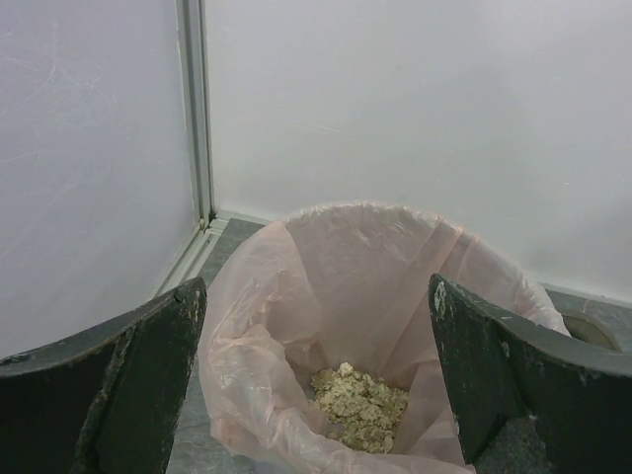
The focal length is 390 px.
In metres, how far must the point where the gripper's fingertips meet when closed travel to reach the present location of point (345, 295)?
0.272

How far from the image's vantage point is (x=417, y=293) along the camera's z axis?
0.396 meters

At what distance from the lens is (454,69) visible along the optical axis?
0.542m

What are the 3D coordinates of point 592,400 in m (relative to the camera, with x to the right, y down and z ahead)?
(0.042, 0.025, 0.059)

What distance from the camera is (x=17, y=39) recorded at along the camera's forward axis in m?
0.314

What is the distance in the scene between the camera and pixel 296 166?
26.96 inches

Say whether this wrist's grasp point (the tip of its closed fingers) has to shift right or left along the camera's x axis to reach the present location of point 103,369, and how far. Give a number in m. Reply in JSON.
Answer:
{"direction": "left", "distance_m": 0.044}

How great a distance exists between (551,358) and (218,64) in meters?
0.634

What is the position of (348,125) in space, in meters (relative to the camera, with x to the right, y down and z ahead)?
(0.042, -0.180, 0.622)

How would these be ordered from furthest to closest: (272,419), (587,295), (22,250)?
(587,295), (22,250), (272,419)

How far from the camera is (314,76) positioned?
583 millimetres

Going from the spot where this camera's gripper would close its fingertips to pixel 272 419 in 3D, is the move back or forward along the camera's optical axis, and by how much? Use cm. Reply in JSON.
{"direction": "forward", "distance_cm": 4.9}

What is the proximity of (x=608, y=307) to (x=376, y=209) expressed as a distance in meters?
0.597

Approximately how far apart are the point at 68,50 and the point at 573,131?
2.115 feet

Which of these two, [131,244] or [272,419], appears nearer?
[272,419]

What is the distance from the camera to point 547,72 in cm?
52.3

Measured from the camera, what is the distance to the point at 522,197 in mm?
643

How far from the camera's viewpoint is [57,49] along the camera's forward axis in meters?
0.353

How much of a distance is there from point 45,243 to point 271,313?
0.269 meters

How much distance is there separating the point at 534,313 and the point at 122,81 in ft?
1.609

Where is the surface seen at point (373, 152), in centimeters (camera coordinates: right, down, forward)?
(8.5, -14.2, 64.2)

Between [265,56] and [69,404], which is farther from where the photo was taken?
[265,56]

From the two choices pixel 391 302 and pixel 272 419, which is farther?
pixel 391 302

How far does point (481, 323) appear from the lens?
0.328ft

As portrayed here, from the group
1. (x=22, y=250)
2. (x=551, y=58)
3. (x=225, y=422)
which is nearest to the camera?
(x=225, y=422)

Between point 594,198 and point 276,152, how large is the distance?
0.534m

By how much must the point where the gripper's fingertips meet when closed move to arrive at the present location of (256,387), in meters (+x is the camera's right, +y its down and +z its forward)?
(-0.033, 0.061, 0.057)
